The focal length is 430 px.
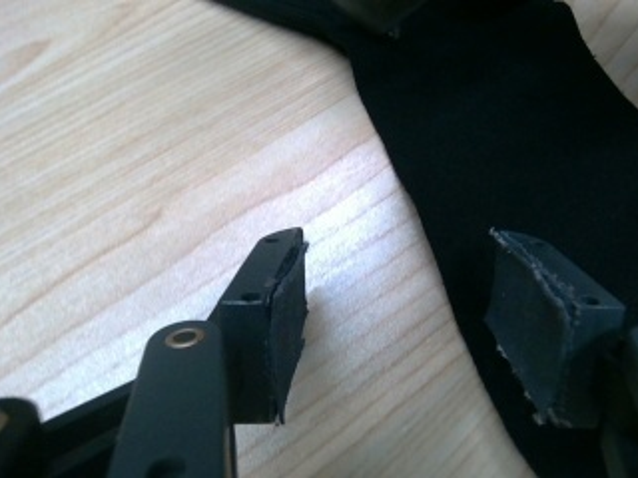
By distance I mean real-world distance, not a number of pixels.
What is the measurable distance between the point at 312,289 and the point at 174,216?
1.84 inches

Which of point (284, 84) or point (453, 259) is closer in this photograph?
point (453, 259)

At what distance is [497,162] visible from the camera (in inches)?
4.38

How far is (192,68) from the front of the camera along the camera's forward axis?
0.16m

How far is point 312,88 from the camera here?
0.15 m

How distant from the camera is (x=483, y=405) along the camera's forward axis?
96mm

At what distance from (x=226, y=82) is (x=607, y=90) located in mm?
125

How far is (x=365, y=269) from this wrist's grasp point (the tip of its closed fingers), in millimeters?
8

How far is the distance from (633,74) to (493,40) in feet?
0.16

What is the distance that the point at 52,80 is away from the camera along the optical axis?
6.26 inches

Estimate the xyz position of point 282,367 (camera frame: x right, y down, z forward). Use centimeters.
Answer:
(-0.6, 2.3, 7.8)

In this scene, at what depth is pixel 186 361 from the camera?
6.3 centimetres

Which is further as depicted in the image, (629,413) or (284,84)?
(284,84)

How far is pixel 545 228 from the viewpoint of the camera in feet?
0.32

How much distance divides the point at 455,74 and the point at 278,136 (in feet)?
0.20

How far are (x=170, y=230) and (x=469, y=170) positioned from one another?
3.31 inches

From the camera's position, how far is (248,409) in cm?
7.5

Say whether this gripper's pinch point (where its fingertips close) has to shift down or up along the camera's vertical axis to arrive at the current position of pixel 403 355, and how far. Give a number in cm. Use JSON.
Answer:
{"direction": "down", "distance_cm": 2.1}

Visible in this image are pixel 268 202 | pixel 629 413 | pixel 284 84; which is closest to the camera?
pixel 629 413

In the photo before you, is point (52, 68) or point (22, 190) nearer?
point (22, 190)

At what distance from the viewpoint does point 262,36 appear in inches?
6.38

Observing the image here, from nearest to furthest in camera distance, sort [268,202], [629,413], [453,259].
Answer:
[629,413], [453,259], [268,202]

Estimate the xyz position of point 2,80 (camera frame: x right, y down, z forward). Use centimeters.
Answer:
(-11.0, -5.5, 16.1)

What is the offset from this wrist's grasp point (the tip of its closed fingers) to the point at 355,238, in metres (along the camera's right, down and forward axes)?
(-0.009, -0.008, 0.008)

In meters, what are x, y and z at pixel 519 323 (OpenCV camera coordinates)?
(0.038, 0.016, 0.079)

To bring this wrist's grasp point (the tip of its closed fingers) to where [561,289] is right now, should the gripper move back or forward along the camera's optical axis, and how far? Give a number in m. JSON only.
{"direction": "back", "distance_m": 0.044}

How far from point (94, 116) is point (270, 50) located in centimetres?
6.3
